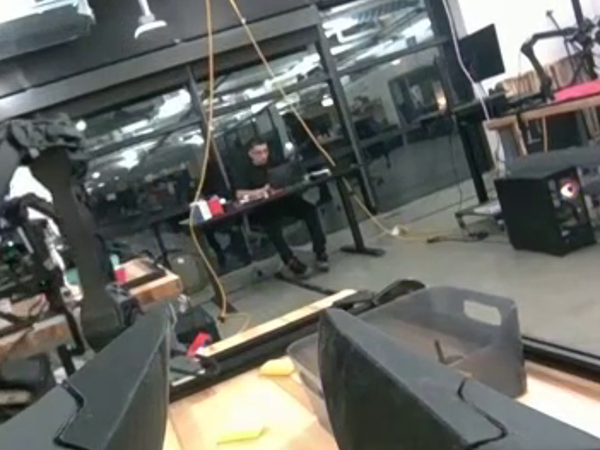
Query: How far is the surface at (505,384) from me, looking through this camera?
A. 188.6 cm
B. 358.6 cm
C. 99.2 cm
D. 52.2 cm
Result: D
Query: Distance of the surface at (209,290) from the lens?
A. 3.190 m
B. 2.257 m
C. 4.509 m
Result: C
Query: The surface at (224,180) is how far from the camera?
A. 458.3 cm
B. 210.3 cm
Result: A
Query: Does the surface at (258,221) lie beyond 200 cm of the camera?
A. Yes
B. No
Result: A
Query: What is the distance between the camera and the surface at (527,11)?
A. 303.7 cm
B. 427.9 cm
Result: B
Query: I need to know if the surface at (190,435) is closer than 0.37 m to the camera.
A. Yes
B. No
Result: B
